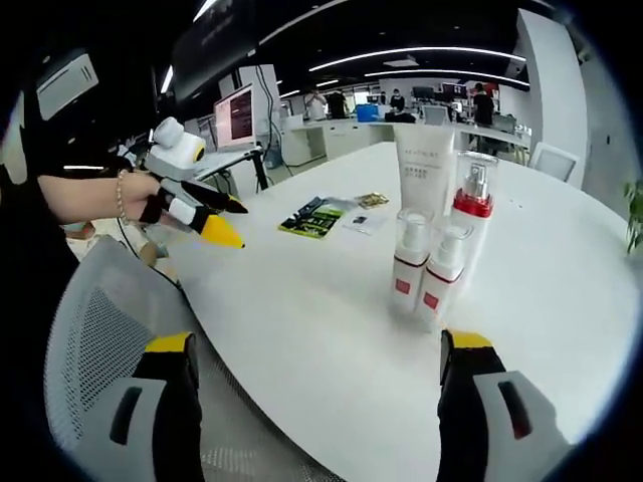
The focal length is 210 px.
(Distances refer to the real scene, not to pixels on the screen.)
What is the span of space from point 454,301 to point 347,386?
0.16 meters

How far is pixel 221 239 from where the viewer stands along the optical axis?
21.7 centimetres

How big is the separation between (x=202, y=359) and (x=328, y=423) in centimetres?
16.9

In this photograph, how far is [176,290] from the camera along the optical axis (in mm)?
310

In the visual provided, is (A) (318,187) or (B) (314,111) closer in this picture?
(A) (318,187)

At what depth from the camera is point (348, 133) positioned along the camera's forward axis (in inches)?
100.47

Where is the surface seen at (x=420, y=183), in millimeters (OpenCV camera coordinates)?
(98, -56, 182)

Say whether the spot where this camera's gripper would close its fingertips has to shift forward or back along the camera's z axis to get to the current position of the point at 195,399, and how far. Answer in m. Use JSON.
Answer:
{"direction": "back", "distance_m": 0.071}

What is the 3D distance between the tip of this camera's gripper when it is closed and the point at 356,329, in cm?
10.1

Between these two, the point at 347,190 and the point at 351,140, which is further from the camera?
the point at 351,140

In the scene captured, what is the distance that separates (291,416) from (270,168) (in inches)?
161.97

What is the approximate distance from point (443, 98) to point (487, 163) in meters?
5.48

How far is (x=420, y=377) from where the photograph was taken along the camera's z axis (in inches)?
6.02

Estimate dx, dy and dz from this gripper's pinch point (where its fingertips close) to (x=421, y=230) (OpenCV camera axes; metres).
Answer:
(0.067, -0.064, 0.021)

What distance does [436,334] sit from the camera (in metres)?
0.18

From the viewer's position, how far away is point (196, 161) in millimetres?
243

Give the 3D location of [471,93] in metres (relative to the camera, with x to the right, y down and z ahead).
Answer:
(3.415, -3.301, 2.907)

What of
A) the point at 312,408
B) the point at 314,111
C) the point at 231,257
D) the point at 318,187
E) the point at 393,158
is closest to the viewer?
the point at 312,408

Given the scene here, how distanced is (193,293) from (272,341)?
182mm

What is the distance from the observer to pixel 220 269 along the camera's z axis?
1.144 ft

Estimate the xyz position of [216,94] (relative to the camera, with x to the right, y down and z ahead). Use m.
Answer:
(-2.385, -3.441, 3.670)

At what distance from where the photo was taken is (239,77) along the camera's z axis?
62.9 centimetres

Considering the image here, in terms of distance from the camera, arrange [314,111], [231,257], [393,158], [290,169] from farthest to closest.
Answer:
1. [314,111]
2. [290,169]
3. [393,158]
4. [231,257]

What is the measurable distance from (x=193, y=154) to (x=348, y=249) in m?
0.27

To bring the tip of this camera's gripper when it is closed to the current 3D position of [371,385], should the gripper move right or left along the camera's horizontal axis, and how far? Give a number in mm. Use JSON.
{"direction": "right", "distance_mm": 37}

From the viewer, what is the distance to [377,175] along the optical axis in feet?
2.00

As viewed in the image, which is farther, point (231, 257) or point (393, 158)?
point (393, 158)
